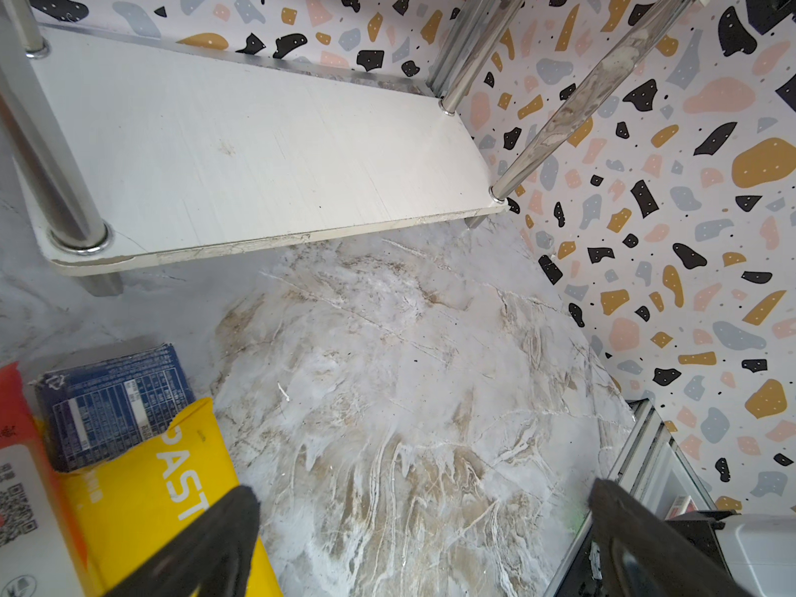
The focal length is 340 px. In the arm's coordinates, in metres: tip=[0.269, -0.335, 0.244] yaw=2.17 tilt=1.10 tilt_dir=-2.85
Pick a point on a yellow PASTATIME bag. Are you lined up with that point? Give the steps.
Yellow PASTATIME bag: at (139, 496)
Going straight down, the gripper lands at: (273, 526)
Gap right in the image ≈ -0.086 m
Gap up in the image ≈ 0.013 m
Image right, in the arm's axes = (cos(yaw), sin(yaw)) = (cos(2.17), sin(2.17)) = (-0.564, 0.826)
Image up, in the arm's axes = (-sin(yaw), cos(yaw)) = (-0.826, -0.564)
Move = gap right · image right + gap up · image up = -0.086 · (-0.564, 0.826) + 0.013 · (-0.826, -0.564) = (0.038, -0.078) m
Target = tip + move = (0.269, -0.335) + (0.038, -0.078) = (0.307, -0.413) m
Length of the move = √(0.038² + (-0.078)²) = 0.087 m
Lined up (within 0.02 m)? 0.087 ≥ 0.02, so no
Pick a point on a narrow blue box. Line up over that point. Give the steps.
Narrow blue box: at (112, 403)
Going straight down, the gripper lands at: (273, 526)
Gap right in the image ≈ -0.120 m
Gap up in the image ≈ 0.064 m
Image right, in the arm's axes = (cos(yaw), sin(yaw)) = (cos(2.17), sin(2.17)) = (-0.564, 0.826)
Image up, in the arm's axes = (-sin(yaw), cos(yaw)) = (-0.826, -0.564)
Move = gap right · image right + gap up · image up = -0.120 · (-0.564, 0.826) + 0.064 · (-0.826, -0.564) = (0.015, -0.135) m
Target = tip + move = (0.269, -0.335) + (0.015, -0.135) = (0.284, -0.470) m
Length of the move = √(0.015² + (-0.135)²) = 0.136 m
Lined up already (within 0.02 m)? 0.136 ≥ 0.02, so no
